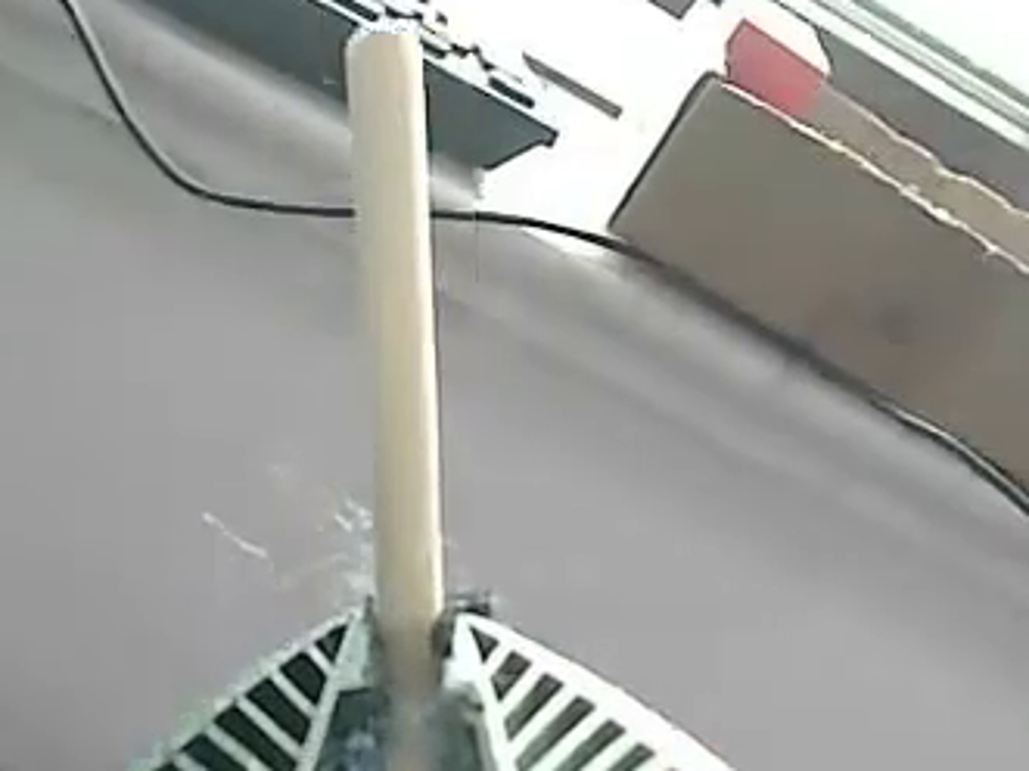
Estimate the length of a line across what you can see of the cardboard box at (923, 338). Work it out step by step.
Physical size ≈ 5.1 cm
Edges: (887, 394), (987, 240)
Size in the image = √((987 - 887)² + (394 - 240)²) = 184 px
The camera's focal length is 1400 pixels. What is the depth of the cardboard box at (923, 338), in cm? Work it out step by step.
Distance = focal length · physical size / size in the image = 1400 · 5.1 / 184 = 38.8 cm
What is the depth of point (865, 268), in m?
0.374
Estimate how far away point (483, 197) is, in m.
0.371
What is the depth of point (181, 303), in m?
0.416
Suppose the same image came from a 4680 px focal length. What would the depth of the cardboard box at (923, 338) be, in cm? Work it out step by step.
Distance = focal length · physical size / size in the image = 4680 · 5.1 / 184 = 129.7 cm
